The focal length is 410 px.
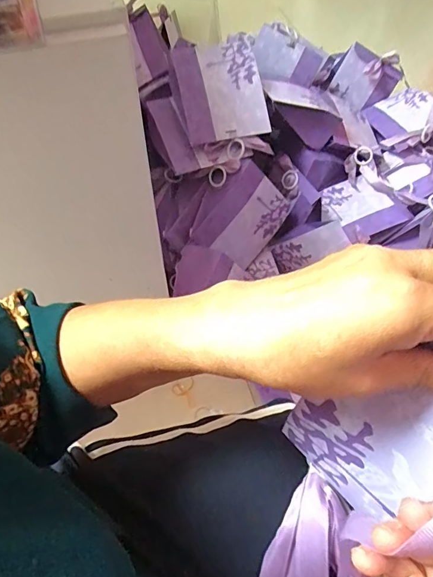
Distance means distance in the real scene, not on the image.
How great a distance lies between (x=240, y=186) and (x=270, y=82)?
18.8cm

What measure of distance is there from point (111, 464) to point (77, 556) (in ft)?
0.579

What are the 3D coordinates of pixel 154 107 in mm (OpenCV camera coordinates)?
(-107, -312, 712)

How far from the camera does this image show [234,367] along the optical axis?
0.184m

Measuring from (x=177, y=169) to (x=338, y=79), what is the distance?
353 millimetres

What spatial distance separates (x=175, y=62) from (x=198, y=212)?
23.6 centimetres

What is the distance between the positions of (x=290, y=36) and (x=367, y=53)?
0.144 metres

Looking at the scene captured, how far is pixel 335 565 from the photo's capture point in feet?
0.972

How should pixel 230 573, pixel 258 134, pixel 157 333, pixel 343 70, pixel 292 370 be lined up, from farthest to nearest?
pixel 343 70 → pixel 258 134 → pixel 230 573 → pixel 157 333 → pixel 292 370

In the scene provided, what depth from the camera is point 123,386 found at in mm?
251

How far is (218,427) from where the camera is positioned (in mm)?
366

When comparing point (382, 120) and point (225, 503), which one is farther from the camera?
point (382, 120)

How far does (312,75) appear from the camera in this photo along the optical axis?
730mm

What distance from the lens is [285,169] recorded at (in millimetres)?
735

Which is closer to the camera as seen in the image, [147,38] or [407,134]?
[407,134]

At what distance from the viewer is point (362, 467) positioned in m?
0.257

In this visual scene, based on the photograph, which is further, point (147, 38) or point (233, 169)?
point (147, 38)

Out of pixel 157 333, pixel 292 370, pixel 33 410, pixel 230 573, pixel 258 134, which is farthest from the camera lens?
pixel 258 134

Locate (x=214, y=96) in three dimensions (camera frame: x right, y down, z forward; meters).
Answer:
(-0.004, -0.296, 0.636)

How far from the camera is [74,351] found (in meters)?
0.244

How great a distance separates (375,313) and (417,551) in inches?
3.78

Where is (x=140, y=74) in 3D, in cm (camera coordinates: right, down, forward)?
(-15.5, -43.3, 83.5)

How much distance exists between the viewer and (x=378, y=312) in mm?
156
